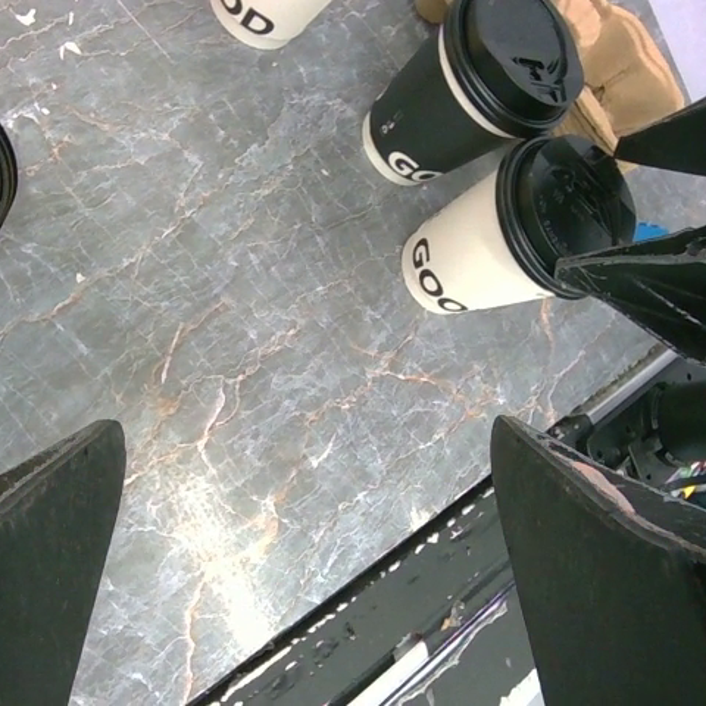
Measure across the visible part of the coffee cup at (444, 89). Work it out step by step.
True size ~ 12.9 cm
Edges: (363, 122), (571, 39)
Size in the image = sqrt((571 - 363)**2 + (122 - 39)**2) = 224 px
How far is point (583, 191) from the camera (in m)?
0.328
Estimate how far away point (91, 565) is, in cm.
12.6
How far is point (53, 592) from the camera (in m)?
0.108
